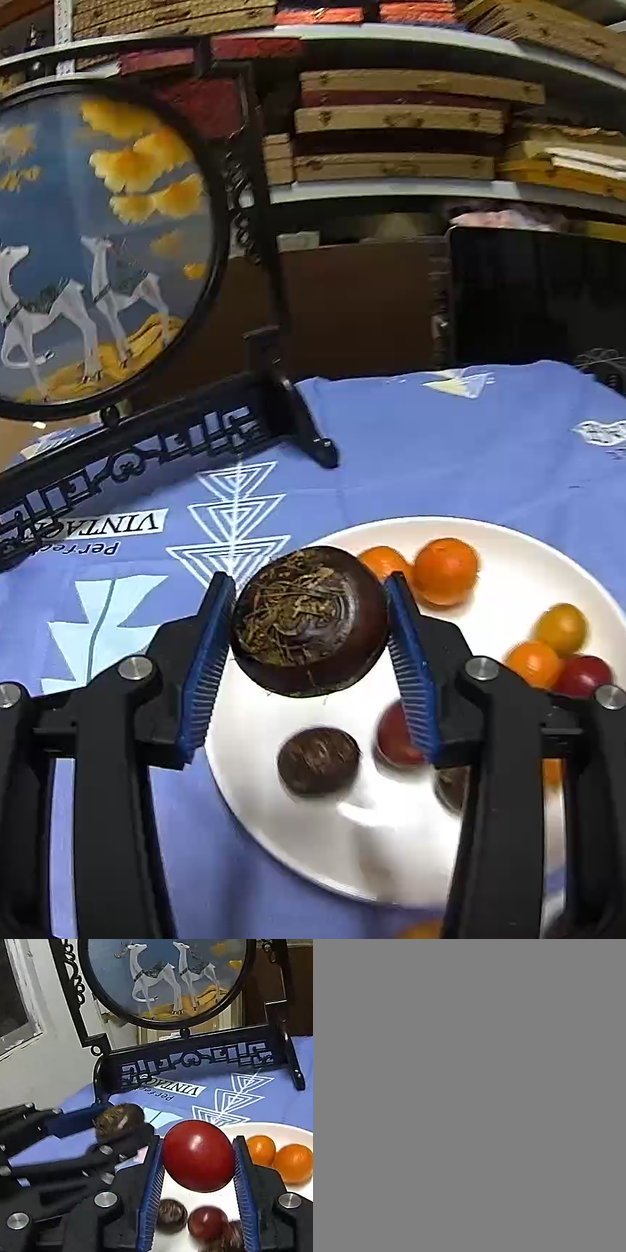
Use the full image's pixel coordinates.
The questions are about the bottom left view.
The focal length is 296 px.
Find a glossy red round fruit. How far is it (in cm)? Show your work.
Location: (198, 1154)
Opposite edges: (162, 1156), (234, 1156)
Size in the image = 234 - 162 = 72 px
Real size: about 2.8 cm
Depth = focal length * real size / size in the image = 296 * 2.8 / 72 = 11.5 cm
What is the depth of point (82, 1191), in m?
0.127
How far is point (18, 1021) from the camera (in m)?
1.256
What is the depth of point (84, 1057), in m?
1.470
